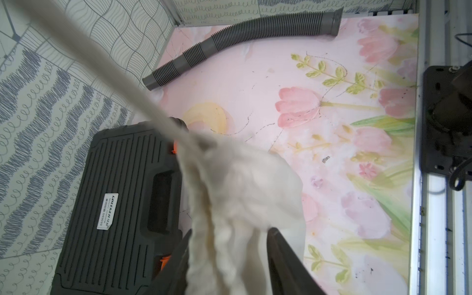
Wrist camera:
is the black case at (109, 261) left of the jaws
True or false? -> true
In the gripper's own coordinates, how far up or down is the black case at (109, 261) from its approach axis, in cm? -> down by 25.2 cm
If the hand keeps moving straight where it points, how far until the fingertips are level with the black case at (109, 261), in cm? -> ~13.0 cm
